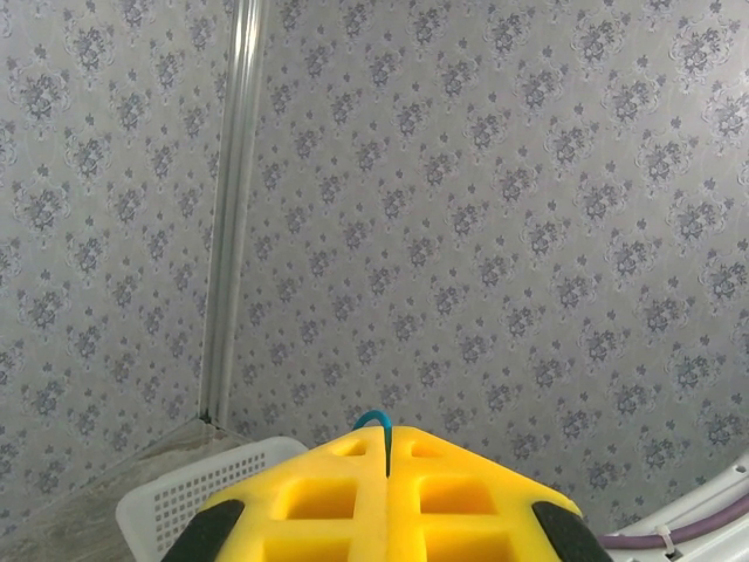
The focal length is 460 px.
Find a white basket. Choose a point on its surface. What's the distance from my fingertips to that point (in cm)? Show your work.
Where the fingertips would meet: at (386, 454), depth: about 9.3 cm
White basket: at (176, 504), depth: about 60.1 cm
Ahead = object depth - fingertip depth = 60.1 - 9.3 = 50.8 cm
Right of the fingertips: about -27.1 cm
Down from the fingertips: about 25.9 cm
Distance = sqrt(ahead^2 + right^2 + down^2) = sqrt(50.8^2 + (-27.1)^2 + 25.9^2) = 63.1 cm
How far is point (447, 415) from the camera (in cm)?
76.2
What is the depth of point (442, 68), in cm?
66.0
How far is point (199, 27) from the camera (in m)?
0.682
